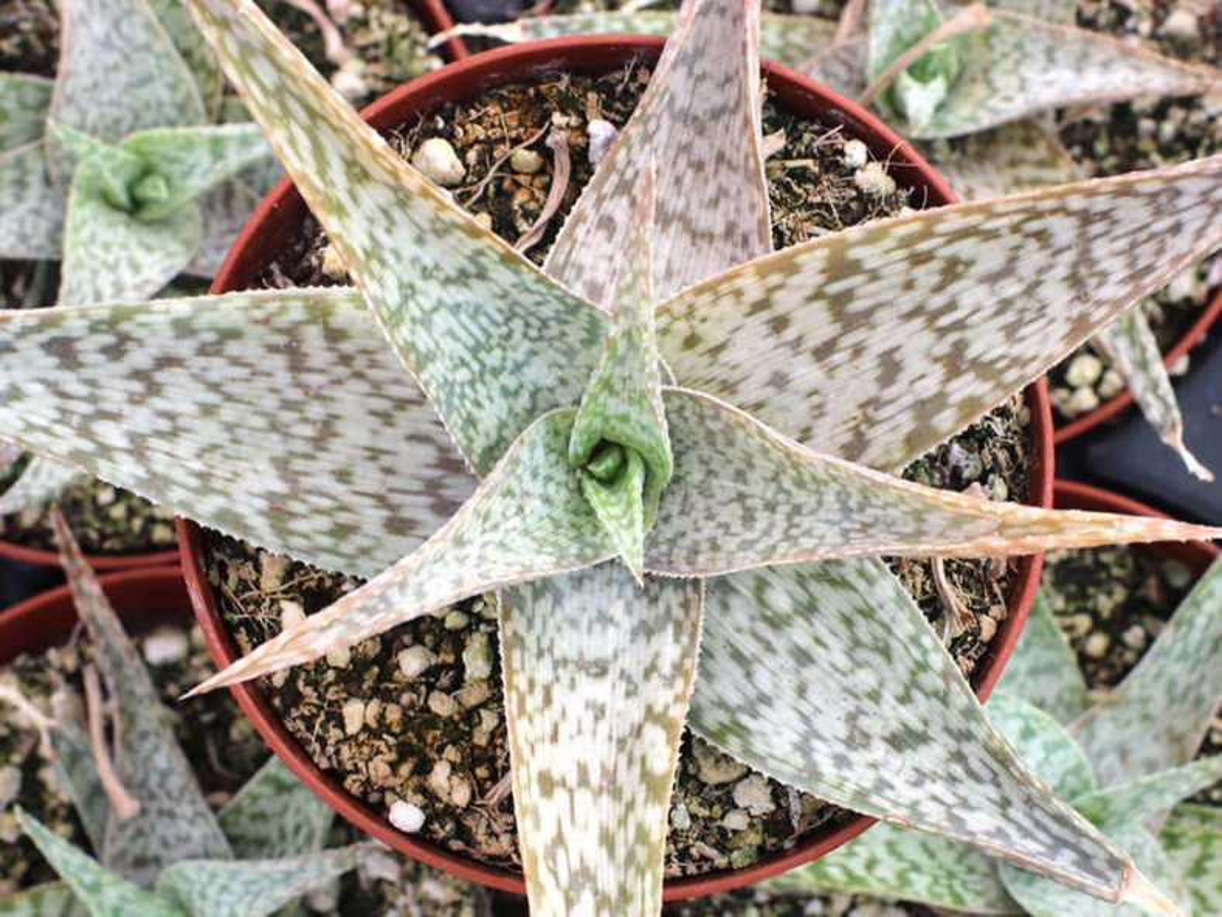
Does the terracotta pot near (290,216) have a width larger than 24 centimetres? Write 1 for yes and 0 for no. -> 0
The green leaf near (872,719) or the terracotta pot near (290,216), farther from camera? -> the terracotta pot
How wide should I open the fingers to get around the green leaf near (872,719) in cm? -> 2.0 centimetres
